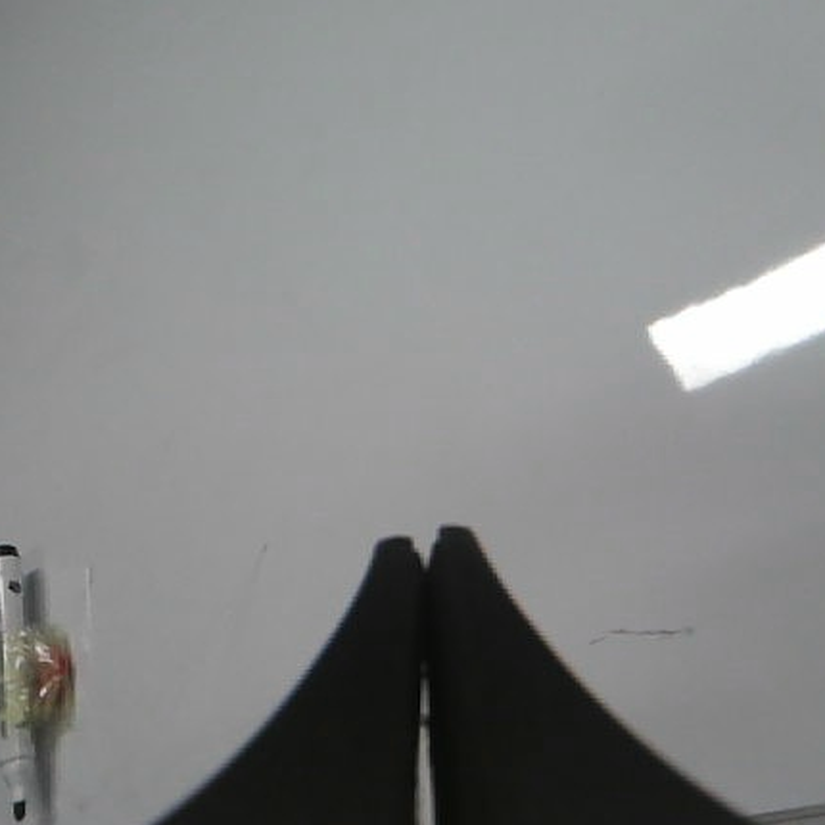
With respect to the gripper tips, the lateral displacement of the marker is 0.190 m to the left.
For the fingertips to be even with the marker, the arm must advance 0.253 m.
In the gripper's camera frame, the direction toward the marker is down.
